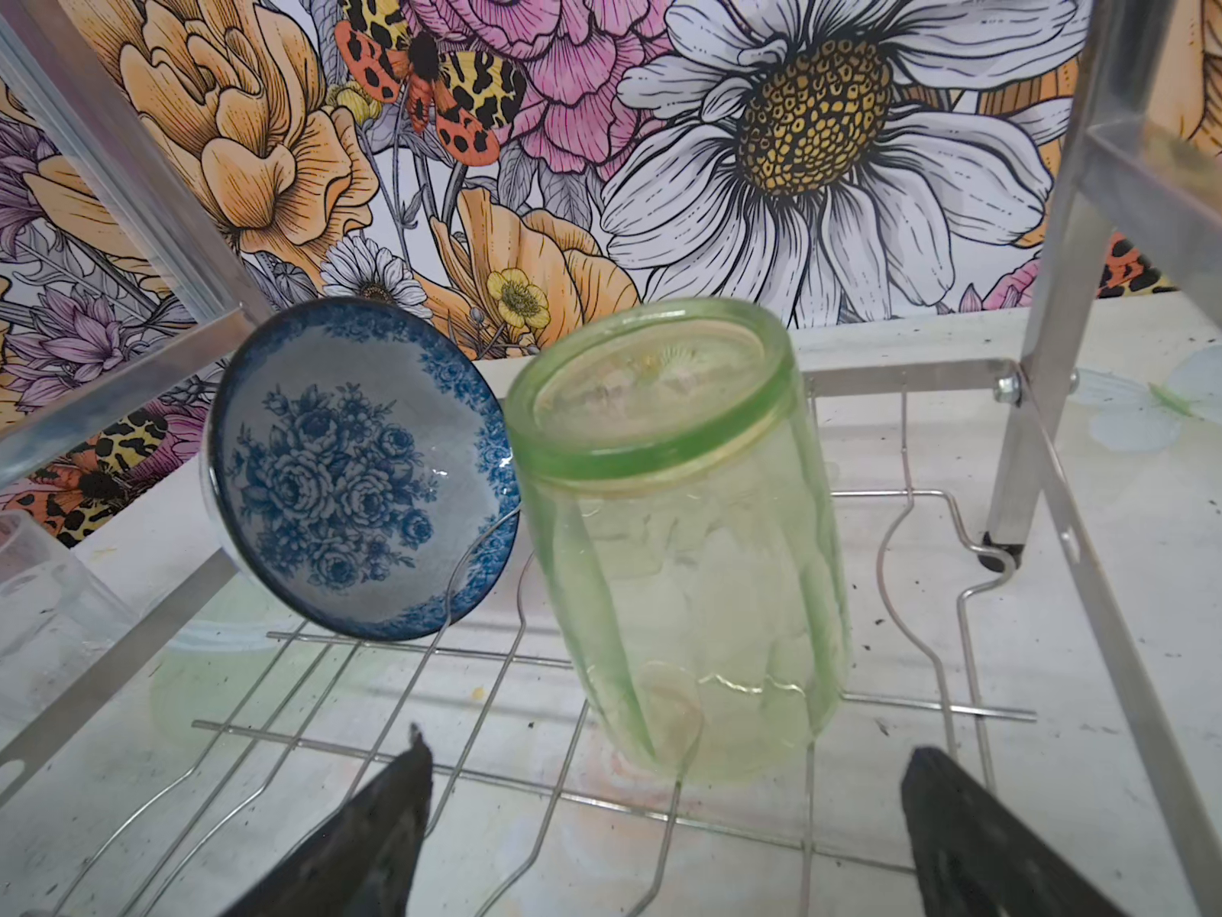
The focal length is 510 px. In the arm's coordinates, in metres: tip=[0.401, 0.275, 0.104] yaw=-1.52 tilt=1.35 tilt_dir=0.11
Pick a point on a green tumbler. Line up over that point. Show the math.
Green tumbler: at (676, 498)
Going straight down, the gripper lands: below the picture
Gap right in the picture ≈ 0.012 m
Gap up in the picture ≈ 0.029 m
Picture right, in the arm's axes = (cos(yaw), sin(yaw)) = (cos(-1.52), sin(-1.52)) = (0.051, -0.999)
Picture up, in the arm's axes = (-sin(yaw), cos(yaw)) = (0.999, 0.051)
Move = gap right × picture right + gap up × picture up = 0.012 × (0.051, -0.999) + 0.029 × (0.999, 0.051) = (0.030, -0.011) m
New position = tip + move = (0.401, 0.275) + (0.030, -0.011) = (0.431, 0.264) m
Length of the move = √(0.030² + (-0.011)²) = 0.032 m
Lined up before moving (within 0.02 m)? 0.032 ≥ 0.02, so no
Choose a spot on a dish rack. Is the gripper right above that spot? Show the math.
Dish rack: at (1210, 234)
Going straight down, the gripper lands: below the picture
Gap right in the picture ≈ 0.103 m
Gap up in the picture ≈ 0.047 m
Picture right, in the arm's axes = (cos(yaw), sin(yaw)) = (cos(-1.52), sin(-1.52)) = (0.051, -0.999)
Picture up, in the arm's axes = (-sin(yaw), cos(yaw)) = (0.999, 0.051)
Move = gap right × picture right + gap up × picture up = 0.103 × (0.051, -0.999) + 0.047 × (0.999, 0.051) = (0.052, -0.100) m
New position = tip + move = (0.401, 0.275) + (0.052, -0.100) = (0.453, 0.175) m
Length of the move = √(0.052² + (-0.100)²) = 0.113 m
Lined up (within 0.02 m)? 0.113 ≥ 0.02, so no
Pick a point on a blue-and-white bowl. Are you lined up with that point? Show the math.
Blue-and-white bowl: at (360, 479)
Going straight down, the gripper lands: below the picture
Gap right in the picture ≈ -0.138 m
Gap up in the picture ≈ 0.133 m
Picture right, in the arm's axes = (cos(yaw), sin(yaw)) = (cos(-1.52), sin(-1.52)) = (0.051, -0.999)
Picture up, in the arm's axes = (-sin(yaw), cos(yaw)) = (0.999, 0.051)
Move = gap right × picture right + gap up × picture up = -0.138 × (0.051, -0.999) + 0.133 × (0.999, 0.051) = (0.126, 0.145) m
New position = tip + move = (0.401, 0.275) + (0.126, 0.145) = (0.527, 0.420) m
Length of the move = √(0.126² + 0.145²) = 0.192 m
Lined up (within 0.02 m)? 0.192 ≥ 0.02, so no
